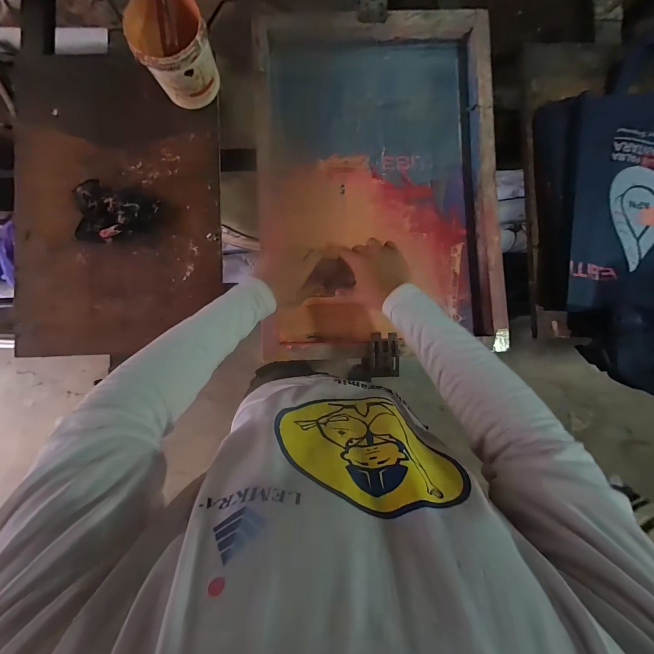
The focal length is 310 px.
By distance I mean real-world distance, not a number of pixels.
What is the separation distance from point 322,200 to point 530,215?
0.425 meters

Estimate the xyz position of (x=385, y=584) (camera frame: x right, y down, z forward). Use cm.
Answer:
(3.4, 15.0, 18.9)

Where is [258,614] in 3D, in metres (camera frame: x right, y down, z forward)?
(-0.036, 0.147, 0.164)

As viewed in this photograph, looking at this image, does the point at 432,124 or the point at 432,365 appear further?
the point at 432,124

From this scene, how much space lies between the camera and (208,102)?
0.607 metres

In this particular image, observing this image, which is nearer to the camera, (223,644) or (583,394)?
(223,644)

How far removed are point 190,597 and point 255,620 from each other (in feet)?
0.123

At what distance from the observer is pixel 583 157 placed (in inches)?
24.97

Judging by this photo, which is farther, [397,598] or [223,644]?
[397,598]

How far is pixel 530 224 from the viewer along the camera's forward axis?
0.640 metres

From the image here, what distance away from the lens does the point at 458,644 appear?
0.166 meters

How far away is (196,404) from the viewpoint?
1.508m

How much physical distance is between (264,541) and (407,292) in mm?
350

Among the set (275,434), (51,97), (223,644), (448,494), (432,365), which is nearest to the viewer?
(223,644)

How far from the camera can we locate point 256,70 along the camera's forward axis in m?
0.577

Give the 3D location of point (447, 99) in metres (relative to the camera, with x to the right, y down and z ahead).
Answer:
(0.246, -0.470, 0.631)

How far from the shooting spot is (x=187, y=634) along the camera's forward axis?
0.156 metres

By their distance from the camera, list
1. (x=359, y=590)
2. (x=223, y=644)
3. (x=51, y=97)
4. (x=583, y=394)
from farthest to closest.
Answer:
(x=583, y=394)
(x=51, y=97)
(x=359, y=590)
(x=223, y=644)

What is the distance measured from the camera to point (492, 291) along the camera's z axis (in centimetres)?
59.5

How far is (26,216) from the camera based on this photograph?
0.589 meters

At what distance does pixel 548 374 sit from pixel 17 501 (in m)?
2.027

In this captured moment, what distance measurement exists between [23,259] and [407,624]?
80.4 centimetres

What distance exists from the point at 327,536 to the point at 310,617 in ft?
0.149
